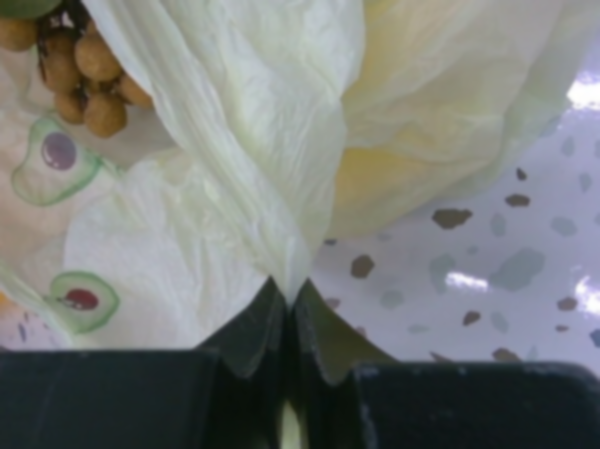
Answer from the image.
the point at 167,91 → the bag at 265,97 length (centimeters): 3
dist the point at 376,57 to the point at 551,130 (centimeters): 9
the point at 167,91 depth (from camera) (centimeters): 14
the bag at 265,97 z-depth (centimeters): 13
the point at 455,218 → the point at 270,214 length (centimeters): 12
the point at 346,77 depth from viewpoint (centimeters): 14
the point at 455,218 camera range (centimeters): 21
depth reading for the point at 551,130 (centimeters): 19
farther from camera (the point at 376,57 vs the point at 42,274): point at 42,274
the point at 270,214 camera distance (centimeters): 13
